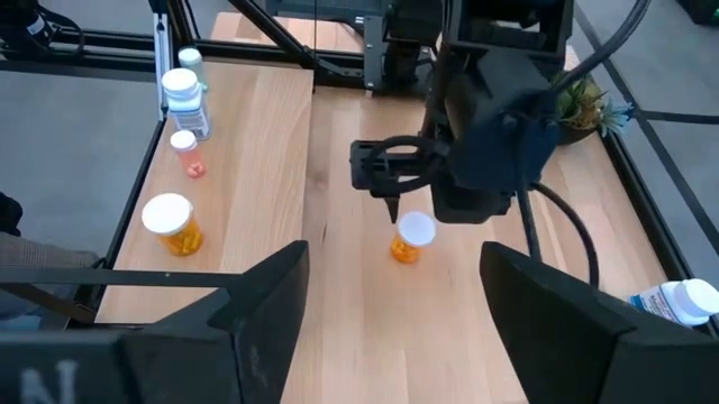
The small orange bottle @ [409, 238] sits 16.6 inches from the camera.
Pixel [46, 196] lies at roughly 55.7 inches from the camera.
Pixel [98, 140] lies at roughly 62.4 inches from the camera.
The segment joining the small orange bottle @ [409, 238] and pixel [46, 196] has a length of 64.4 inches.
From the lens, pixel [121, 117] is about 65.9 inches away.
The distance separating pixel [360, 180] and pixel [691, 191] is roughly 84.9 inches.
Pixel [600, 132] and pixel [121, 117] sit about 73.8 inches from each other.
